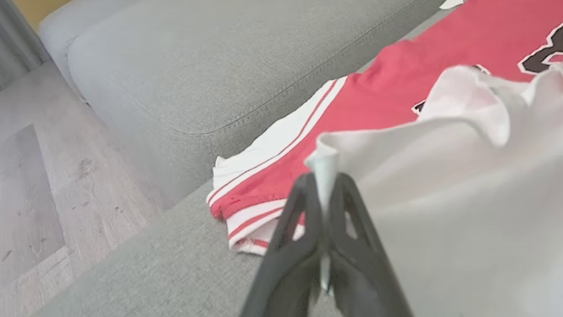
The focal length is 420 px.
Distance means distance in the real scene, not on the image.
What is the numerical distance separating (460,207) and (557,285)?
0.04m

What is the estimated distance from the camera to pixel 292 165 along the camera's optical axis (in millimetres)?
277

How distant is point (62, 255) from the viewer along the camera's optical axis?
1.03 m

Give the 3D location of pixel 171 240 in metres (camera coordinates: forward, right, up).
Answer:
(0.281, -0.072, -0.054)

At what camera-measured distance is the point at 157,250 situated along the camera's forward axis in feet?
0.92

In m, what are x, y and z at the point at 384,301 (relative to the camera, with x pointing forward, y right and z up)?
(0.067, 0.017, -0.024)

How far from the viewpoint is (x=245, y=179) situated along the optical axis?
0.926ft

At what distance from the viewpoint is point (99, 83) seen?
2.912 ft

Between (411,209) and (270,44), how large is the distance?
485 millimetres

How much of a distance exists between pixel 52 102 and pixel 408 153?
238.2 cm

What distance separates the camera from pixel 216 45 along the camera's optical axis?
0.64 meters

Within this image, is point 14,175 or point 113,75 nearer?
point 113,75

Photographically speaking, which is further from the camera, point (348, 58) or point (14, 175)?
point (14, 175)

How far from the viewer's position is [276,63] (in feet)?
1.73

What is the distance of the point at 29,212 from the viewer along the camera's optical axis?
128.6cm

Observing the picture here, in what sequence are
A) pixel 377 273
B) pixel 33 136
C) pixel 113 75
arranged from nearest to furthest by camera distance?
pixel 377 273
pixel 113 75
pixel 33 136

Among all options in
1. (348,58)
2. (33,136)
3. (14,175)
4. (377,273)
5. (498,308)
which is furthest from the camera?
(33,136)

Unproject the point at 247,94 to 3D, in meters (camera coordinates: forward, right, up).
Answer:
(0.504, -0.040, 0.077)

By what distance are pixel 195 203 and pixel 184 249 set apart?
0.05 meters

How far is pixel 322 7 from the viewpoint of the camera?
0.60 metres

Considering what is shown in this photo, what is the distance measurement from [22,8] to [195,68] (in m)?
2.23

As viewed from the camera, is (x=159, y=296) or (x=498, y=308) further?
(x=159, y=296)

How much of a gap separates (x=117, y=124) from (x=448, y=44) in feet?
2.23
